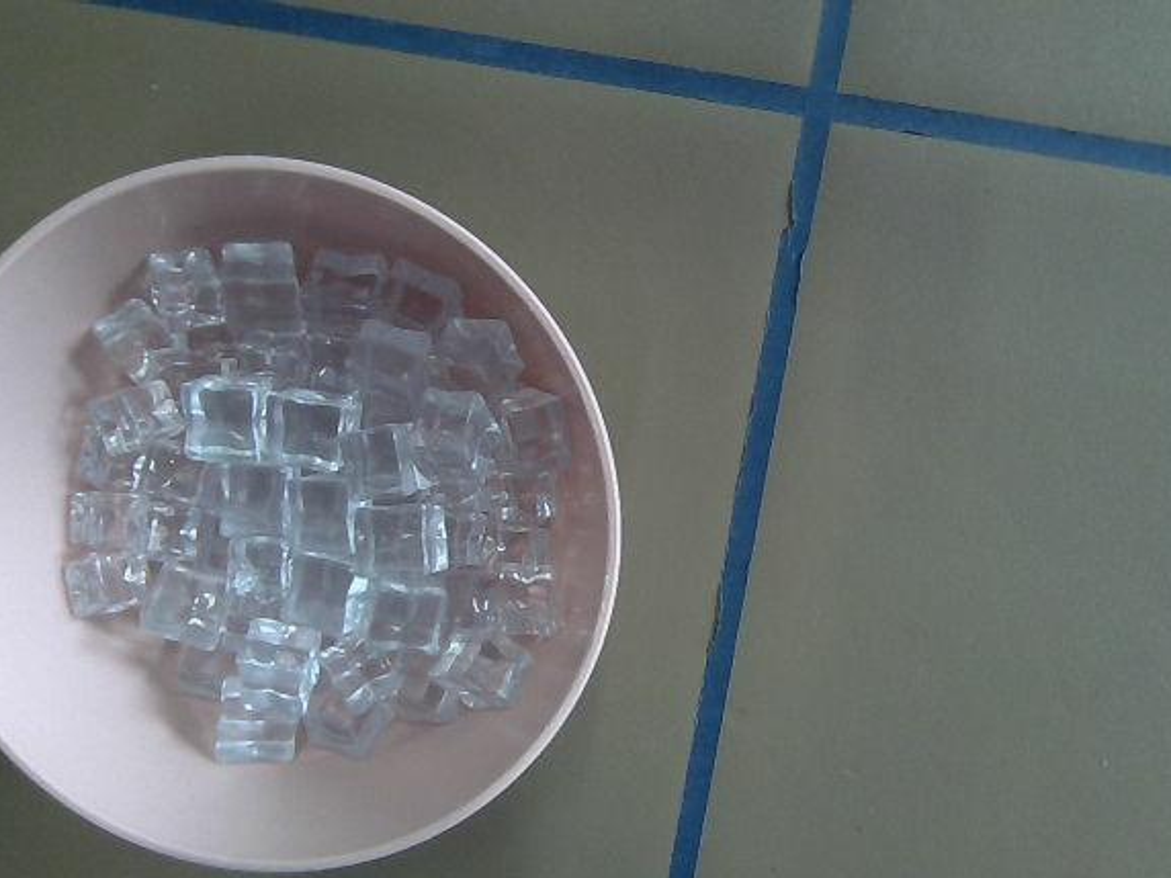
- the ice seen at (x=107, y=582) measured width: 2.5cm
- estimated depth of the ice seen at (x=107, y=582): 31.5cm
